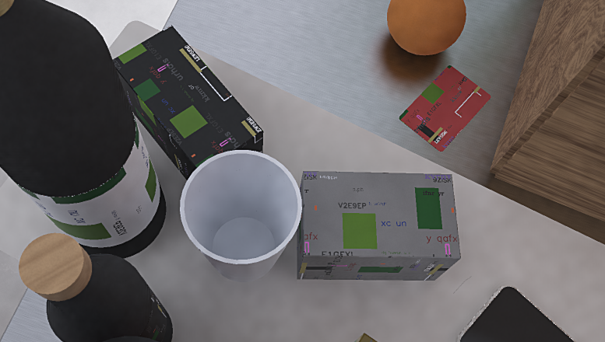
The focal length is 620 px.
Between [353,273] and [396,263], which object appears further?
[353,273]

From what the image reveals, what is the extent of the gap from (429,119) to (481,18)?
141 millimetres

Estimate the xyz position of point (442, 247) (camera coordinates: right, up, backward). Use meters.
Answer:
(0.108, -0.059, -0.476)

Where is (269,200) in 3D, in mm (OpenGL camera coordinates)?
(-27, -24, -507)

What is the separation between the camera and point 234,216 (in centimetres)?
54.7

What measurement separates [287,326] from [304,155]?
0.158 m

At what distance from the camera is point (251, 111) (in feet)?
1.961

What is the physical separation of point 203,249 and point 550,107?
28.0 centimetres

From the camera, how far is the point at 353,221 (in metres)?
0.479

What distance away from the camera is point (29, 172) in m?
0.354

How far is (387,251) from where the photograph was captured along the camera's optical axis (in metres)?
0.472

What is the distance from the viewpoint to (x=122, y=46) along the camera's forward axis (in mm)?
616

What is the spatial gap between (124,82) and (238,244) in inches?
6.63

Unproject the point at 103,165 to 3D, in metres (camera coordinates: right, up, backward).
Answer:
(-0.121, 0.004, -0.377)

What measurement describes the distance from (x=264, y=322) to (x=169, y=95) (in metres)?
0.205

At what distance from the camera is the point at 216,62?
2.022ft

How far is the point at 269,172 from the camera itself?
470mm

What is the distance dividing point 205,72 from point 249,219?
0.439 ft

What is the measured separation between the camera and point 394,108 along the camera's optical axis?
2.004 ft
